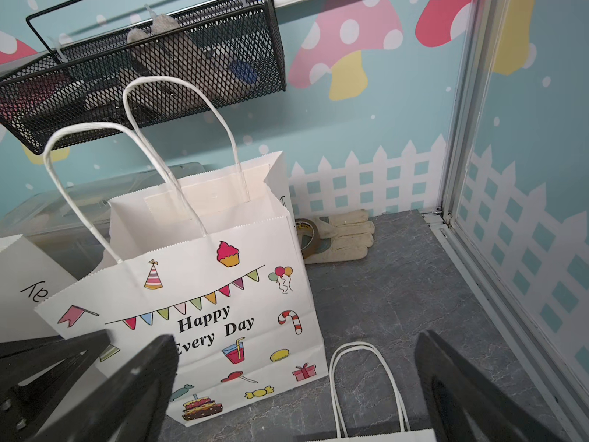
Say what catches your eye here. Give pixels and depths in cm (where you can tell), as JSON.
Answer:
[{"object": "tape roll", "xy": [306, 236]}, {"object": "glove", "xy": [341, 236], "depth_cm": 55.8}]

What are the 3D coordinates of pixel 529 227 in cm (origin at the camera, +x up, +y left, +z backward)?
(-0.9, -34.3, -35.9)

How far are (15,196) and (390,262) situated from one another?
0.878m

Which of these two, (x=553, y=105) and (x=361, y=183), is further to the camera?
(x=361, y=183)

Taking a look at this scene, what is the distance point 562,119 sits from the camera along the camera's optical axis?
28.7 cm

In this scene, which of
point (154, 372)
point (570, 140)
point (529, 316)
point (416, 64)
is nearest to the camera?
point (154, 372)

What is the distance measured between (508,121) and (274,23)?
362 mm

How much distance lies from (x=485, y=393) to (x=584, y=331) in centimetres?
40.1

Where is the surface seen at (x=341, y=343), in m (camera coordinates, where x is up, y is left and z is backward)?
(-0.180, -0.074, -0.398)

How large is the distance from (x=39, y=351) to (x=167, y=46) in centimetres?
29.2

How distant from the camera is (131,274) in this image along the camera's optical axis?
201 mm

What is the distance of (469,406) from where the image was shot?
0.067 m

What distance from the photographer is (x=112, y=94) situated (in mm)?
318

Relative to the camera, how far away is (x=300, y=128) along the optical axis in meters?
0.505

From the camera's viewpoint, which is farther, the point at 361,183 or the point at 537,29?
the point at 361,183

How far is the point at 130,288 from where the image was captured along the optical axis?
0.207 m

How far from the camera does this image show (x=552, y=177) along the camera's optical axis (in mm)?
312

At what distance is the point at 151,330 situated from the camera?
231 mm
